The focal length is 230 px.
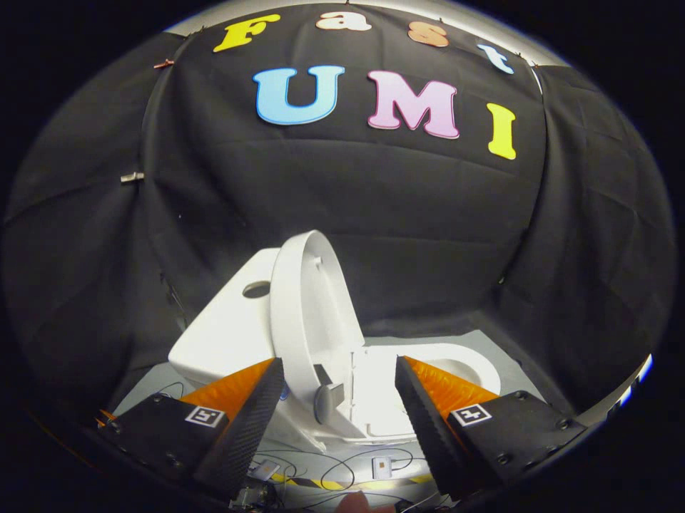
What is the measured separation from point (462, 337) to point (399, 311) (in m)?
0.484

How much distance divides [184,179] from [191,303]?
81.2cm

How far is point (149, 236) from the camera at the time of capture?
82.7cm

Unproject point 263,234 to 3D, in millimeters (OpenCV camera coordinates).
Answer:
(-326, -104, 912)

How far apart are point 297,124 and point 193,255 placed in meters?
0.851

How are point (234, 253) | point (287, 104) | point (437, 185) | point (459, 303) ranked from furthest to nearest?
point (459, 303), point (234, 253), point (437, 185), point (287, 104)

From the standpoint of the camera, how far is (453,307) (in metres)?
1.152

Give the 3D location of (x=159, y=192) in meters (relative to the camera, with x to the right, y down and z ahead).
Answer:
(-0.860, -0.350, 0.776)

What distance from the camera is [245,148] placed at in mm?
729

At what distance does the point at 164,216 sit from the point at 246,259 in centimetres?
50.3

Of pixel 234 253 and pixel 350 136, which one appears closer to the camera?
pixel 350 136

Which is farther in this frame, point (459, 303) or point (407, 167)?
point (459, 303)

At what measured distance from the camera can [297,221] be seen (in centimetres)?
88.8

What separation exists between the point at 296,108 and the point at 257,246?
2.206 ft

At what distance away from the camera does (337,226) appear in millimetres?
902

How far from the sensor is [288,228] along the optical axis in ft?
2.950

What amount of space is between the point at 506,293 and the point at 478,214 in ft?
2.199

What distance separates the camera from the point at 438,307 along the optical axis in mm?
1142

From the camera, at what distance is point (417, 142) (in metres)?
0.729

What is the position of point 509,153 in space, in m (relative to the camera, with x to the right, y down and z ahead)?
(0.745, -0.537, 0.715)

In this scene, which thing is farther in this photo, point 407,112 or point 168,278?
point 168,278

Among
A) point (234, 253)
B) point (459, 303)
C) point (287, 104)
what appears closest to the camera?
point (287, 104)

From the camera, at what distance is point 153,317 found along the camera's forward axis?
2.762ft
